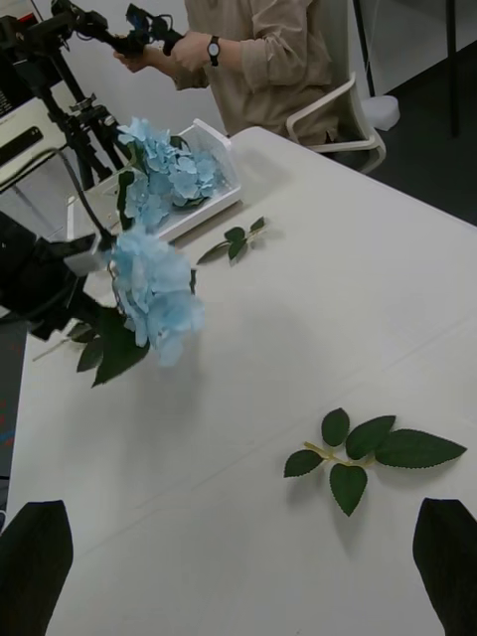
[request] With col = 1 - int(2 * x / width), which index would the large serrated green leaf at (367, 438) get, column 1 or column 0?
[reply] Column 0
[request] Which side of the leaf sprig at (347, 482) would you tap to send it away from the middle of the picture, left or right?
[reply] Left
